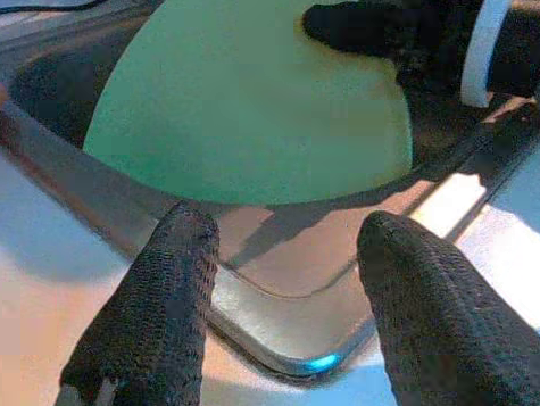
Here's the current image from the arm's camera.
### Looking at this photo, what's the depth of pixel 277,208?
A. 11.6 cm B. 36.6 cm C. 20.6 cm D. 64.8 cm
C

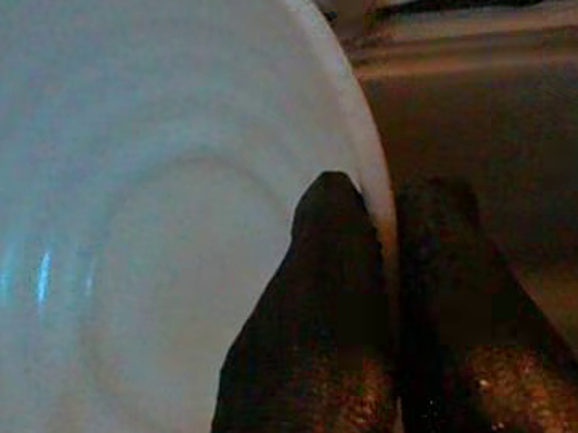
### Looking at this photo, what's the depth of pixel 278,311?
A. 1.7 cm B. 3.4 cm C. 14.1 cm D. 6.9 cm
D

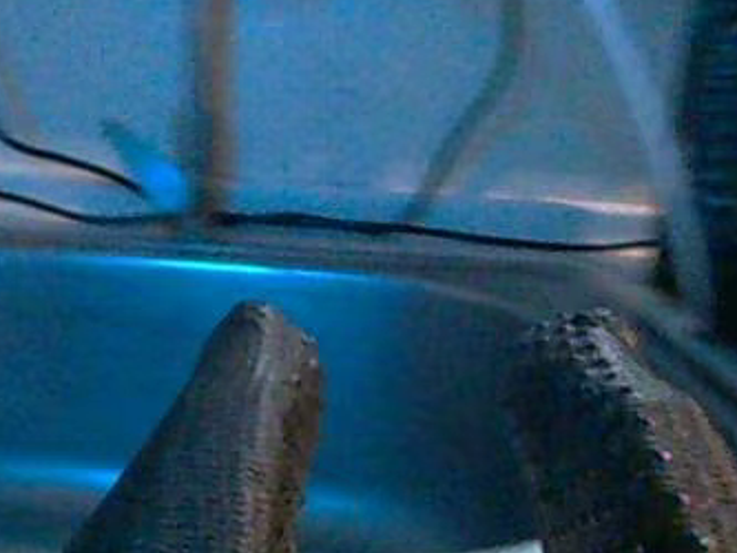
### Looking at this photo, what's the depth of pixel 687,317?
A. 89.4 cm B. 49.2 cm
B

